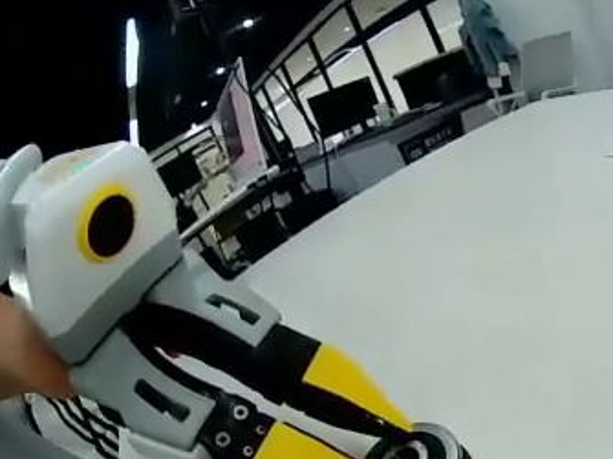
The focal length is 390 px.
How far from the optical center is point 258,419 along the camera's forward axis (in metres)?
0.126

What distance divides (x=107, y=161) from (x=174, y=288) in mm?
64

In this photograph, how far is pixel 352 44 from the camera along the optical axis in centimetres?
375.2

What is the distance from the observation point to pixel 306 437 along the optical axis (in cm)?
12.1

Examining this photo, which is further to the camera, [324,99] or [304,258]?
[324,99]

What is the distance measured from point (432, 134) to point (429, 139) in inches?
1.50

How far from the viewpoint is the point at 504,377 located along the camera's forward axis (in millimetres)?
152

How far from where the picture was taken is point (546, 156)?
0.429m

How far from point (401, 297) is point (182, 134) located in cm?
505.4

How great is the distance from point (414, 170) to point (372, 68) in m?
3.315

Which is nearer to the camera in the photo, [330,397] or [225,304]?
[330,397]

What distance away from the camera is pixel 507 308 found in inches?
7.79

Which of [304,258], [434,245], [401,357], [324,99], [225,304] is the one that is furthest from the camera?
[324,99]

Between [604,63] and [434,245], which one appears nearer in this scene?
[434,245]

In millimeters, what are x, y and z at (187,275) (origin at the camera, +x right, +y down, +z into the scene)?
(-54, 18, 170)

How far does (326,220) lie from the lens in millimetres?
677

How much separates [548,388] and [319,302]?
0.242 meters

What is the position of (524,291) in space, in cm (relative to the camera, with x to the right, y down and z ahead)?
(12.9, 3.5, 20.3)

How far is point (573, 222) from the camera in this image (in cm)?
24.4

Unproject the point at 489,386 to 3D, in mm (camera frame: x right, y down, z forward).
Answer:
(82, 72, 152)

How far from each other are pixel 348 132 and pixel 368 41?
62.63 inches

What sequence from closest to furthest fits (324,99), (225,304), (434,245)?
(225,304) → (434,245) → (324,99)

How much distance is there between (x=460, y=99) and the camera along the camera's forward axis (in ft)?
6.786
